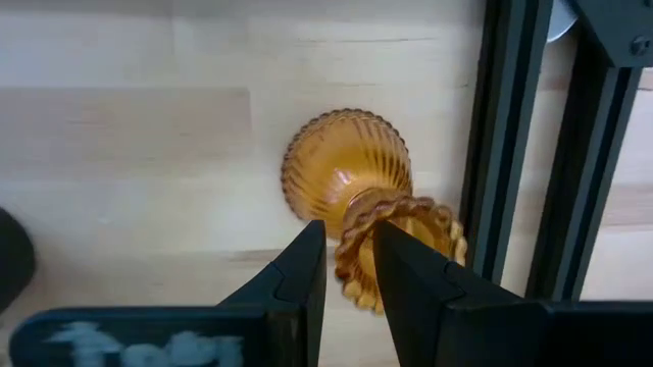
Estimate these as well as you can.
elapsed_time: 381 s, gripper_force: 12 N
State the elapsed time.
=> 381 s
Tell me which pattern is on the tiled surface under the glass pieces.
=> It isn't tiled; it's wood-grain.
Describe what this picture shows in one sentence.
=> Dark gripper fingers reach toward two ribbed amber glass pieces with scalloped rims on a light wood-grain surface, with dark metal bars on the right.
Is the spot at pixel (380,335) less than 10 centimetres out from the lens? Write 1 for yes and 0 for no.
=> 0
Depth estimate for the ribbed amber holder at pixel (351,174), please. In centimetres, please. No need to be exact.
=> 14 centimetres.
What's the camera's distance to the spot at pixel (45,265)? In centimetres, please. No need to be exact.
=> 18 centimetres.
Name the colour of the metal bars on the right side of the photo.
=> The metal bars are black or very dark grey.
